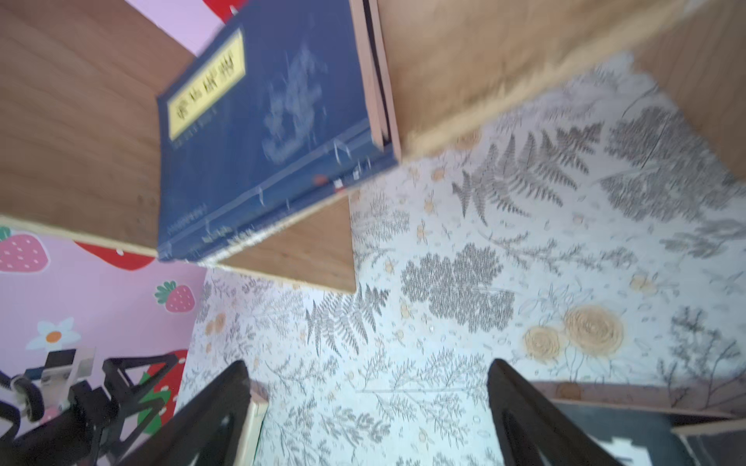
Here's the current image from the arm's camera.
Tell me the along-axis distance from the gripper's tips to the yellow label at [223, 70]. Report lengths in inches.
5.3 in
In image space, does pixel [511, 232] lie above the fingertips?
yes
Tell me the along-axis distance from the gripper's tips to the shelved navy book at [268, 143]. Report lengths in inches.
3.3 in
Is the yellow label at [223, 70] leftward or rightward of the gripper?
left
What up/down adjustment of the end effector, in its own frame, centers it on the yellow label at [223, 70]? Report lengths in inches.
3.9 in up
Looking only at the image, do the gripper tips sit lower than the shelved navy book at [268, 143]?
yes
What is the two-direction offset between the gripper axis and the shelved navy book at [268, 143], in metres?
0.056 m left; 0.063 m up
